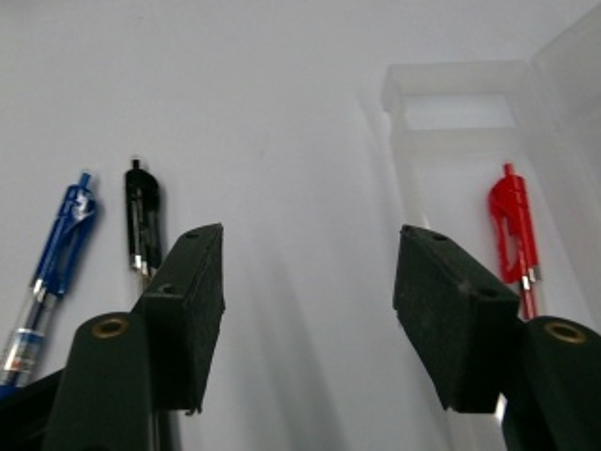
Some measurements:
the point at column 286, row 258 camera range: 17.9 centimetres.
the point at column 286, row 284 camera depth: 17.4 centimetres.
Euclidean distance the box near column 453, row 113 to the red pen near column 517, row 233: 7.6 centimetres.
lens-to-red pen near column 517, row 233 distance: 18.0 centimetres.
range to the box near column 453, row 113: 22.1 centimetres.
